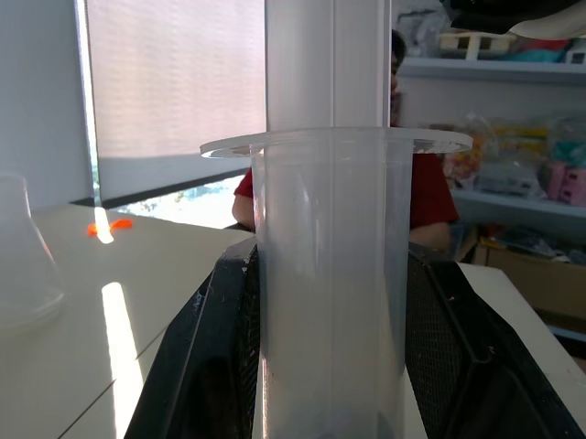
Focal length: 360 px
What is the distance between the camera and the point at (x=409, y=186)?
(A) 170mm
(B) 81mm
(B)
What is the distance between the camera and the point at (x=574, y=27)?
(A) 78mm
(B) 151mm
(B)
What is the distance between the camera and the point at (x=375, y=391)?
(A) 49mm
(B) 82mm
(B)
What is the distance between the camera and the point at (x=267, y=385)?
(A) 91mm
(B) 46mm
(A)
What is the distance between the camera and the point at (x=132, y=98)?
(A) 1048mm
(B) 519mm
(A)
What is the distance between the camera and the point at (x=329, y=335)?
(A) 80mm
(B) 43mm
(A)
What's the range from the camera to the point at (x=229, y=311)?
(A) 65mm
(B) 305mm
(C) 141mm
(A)
